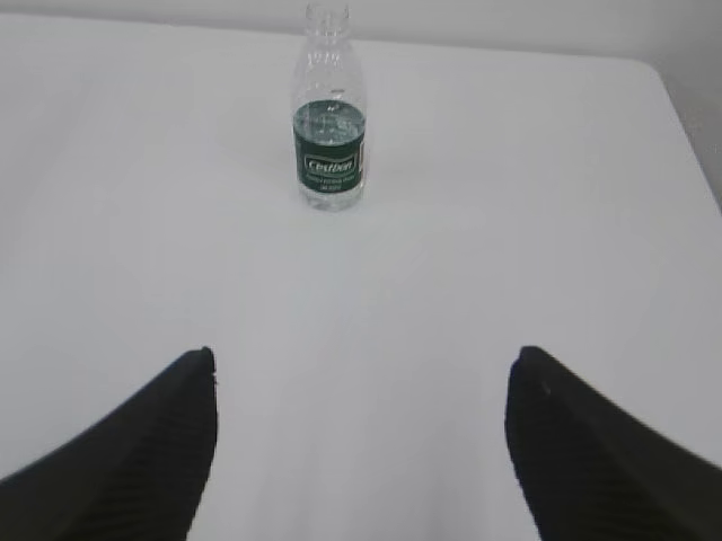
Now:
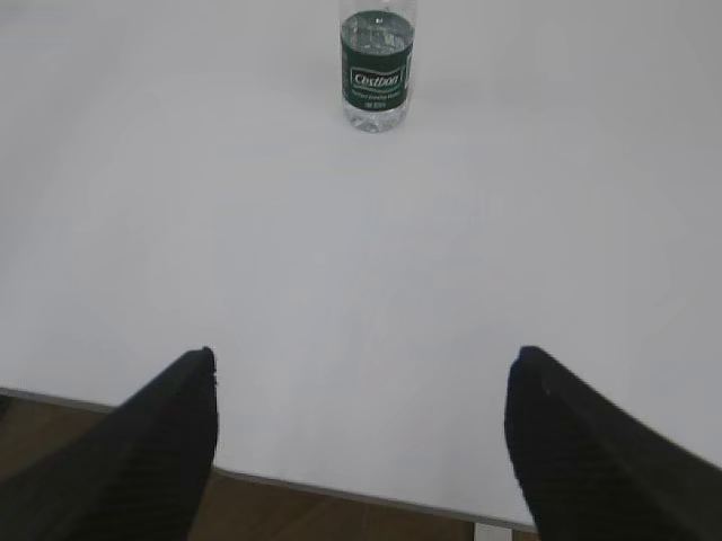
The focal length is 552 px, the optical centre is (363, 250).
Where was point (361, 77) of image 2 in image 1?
[315, 163]
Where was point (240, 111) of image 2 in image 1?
[194, 192]
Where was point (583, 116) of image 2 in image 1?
[536, 190]
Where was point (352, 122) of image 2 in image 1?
[309, 202]
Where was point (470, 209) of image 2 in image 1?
[430, 290]
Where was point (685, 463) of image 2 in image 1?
on the gripper
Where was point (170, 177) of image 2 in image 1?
[120, 267]
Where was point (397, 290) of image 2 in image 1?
[359, 382]
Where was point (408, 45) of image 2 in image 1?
[361, 134]
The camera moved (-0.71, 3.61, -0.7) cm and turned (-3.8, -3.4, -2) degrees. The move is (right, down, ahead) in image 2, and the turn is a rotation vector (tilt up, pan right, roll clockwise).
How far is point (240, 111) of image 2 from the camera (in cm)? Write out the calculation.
Match in image 1: (194, 192)
Lens distortion: small
Corrected for the turn = (194, 192) rotated by (3.8, 3.4, 2) degrees = (231, 151)
Disparity in y = 151 − 111 = 40 px
Pixels from centre = 151 − 250 = -99 px
Depth = (focal length × move down − pixels from centre × move ahead) ÷ disparity = (552 × 3.61 − (-99) × (-0.7)) ÷ 40 = (1992.72 − 69.3) ÷ 40 = 1923.42 ÷ 40 = 48.1 cm
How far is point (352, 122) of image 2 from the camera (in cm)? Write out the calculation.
Match in image 1: (309, 202)
Lens distortion: small
Corrected for the turn = (309, 202) rotated by (3.8, 3.4, 2) degrees = (344, 164)
Disparity in y = 164 − 122 = 42 px
Pixels from centre = 164 − 250 = -86 px
Depth = (focal length × move down − pixels from centre × move ahead) ÷ disparity = (552 × 3.61 − (-86) × (-0.7)) ÷ 42 = (1992.72 − 60.2) ÷ 42 = 1932.52 ÷ 42 = 46.0 cm
